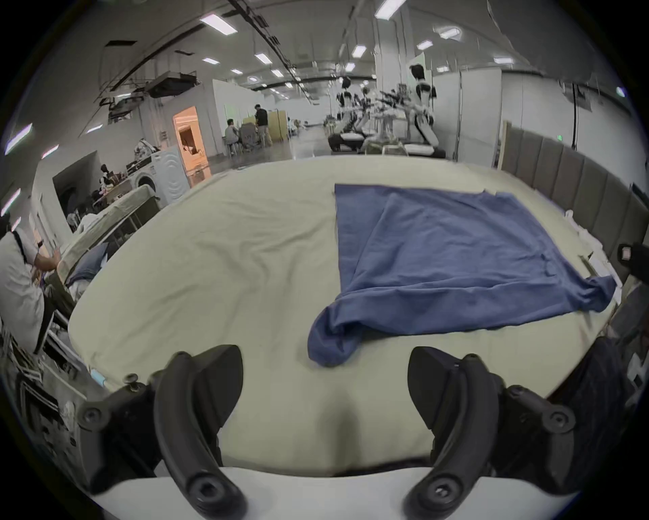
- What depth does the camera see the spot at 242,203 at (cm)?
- 49.3 cm
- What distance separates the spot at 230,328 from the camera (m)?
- 0.198 m
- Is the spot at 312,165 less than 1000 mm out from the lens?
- Yes
